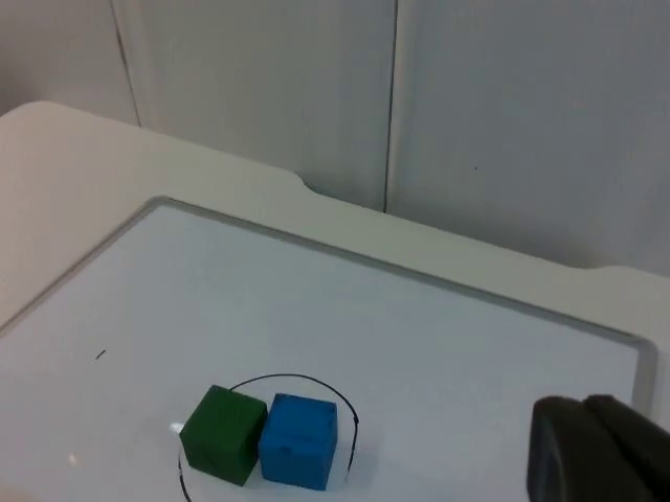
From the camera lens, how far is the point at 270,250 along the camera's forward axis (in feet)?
2.363

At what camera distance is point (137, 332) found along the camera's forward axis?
63.2 centimetres

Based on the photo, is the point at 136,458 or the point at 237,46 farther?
the point at 237,46

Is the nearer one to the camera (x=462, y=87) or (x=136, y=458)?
(x=136, y=458)

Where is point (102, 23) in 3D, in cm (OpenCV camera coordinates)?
(-30.5, -32.4, 84.8)

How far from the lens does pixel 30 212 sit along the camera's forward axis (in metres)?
0.789

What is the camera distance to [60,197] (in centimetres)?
81.3

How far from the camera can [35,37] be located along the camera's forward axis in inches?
36.74

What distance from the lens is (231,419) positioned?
0.489 m

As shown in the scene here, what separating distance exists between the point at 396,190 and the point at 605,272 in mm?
260

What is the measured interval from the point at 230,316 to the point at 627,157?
0.424 meters

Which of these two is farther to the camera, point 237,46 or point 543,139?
point 237,46

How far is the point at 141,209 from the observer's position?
78.3 centimetres

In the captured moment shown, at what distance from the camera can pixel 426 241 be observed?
2.419ft

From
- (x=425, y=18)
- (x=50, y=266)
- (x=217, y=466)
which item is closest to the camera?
(x=217, y=466)

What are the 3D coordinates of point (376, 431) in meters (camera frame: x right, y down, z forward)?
(0.036, 0.137, 0.539)

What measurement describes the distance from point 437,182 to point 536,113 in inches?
5.90

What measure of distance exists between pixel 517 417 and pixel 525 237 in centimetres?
27.5

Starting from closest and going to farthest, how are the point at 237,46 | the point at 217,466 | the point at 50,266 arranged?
the point at 217,466 < the point at 50,266 < the point at 237,46

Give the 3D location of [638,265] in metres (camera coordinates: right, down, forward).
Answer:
(0.336, -0.004, 0.711)

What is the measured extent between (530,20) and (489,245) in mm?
246

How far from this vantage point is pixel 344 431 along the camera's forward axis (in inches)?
21.25

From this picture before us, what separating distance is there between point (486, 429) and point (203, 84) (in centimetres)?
55.7
